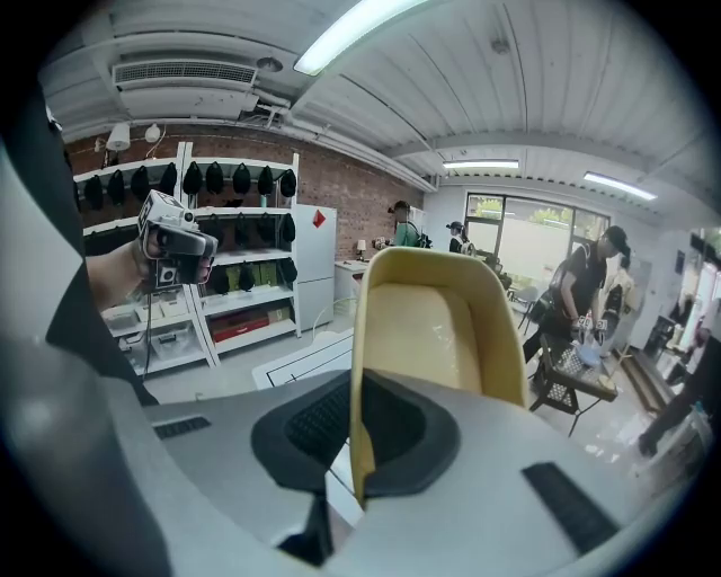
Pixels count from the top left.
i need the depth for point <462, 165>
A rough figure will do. 206 cm from the camera.
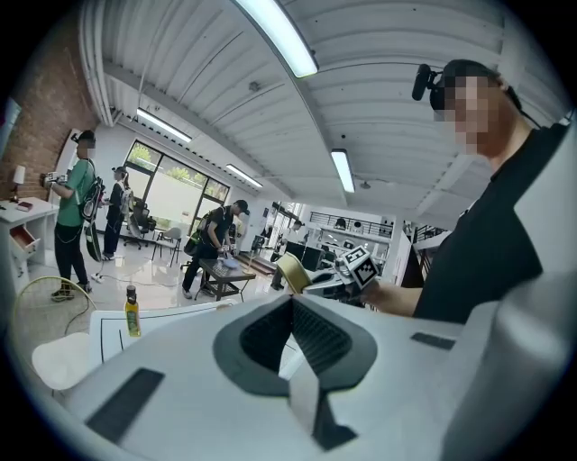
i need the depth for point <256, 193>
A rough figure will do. 508 cm from the camera.
